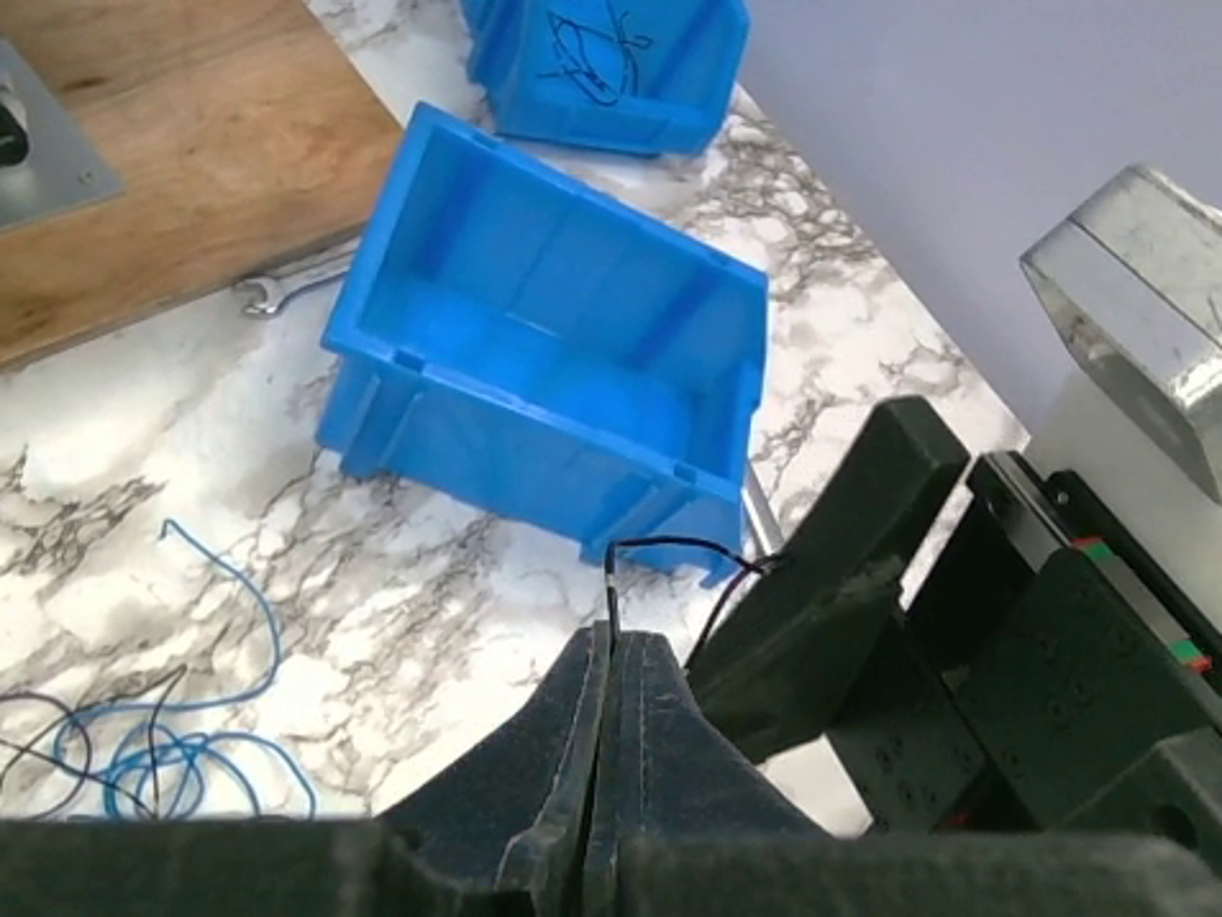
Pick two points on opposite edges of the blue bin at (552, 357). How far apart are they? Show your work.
Actual size ≈ 17.3 cm
Edges: (506, 515), (615, 203)
Size in pixels = √((615 − 506)² + (515 − 203)²) = 330 px
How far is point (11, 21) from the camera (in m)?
0.509
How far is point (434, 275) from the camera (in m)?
0.575
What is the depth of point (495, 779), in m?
0.088
